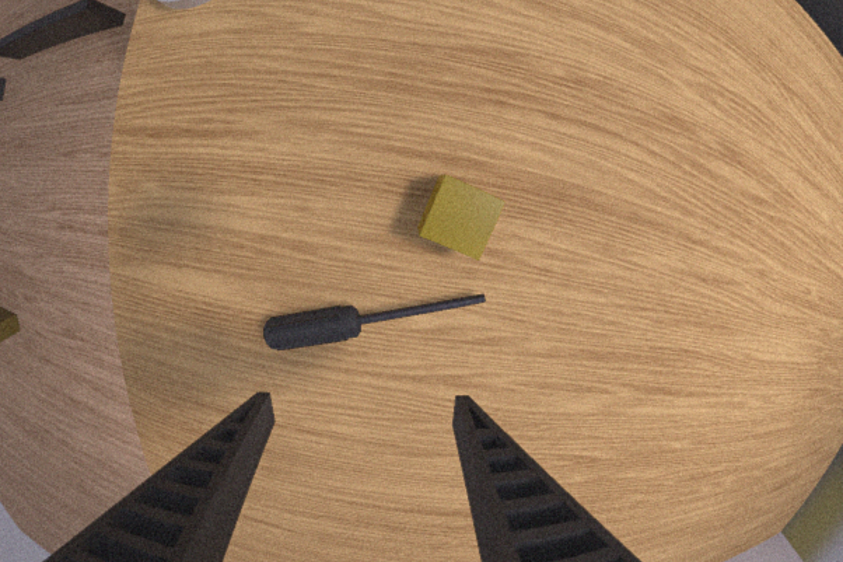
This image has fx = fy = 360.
1. Relative to the gripper, where exactly is the block at column 460, row 216: left/right, above/below, ahead/behind in inches? No need to be exact. Reply in plain English.
Your fingertips get to the block at column 460, row 216 if you move the hand 2 inches to the right, 2 inches up and 3 inches forward.
2. Relative to the gripper, where exactly is point column 761, row 288: left/right, above/below, ahead/behind in inches? No need to be exact. Reply in plain English.
Your fingertips get to point column 761, row 288 if you move the hand 15 inches to the right, 1 inch up and 4 inches forward.
3. Relative to the gripper, where exactly is point column 419, row 196: left/right, above/below, ahead/behind in inches? No need to be exact. Reply in plain English.
Your fingertips get to point column 419, row 196 if you move the hand 1 inch to the right, 3 inches up and 5 inches forward.
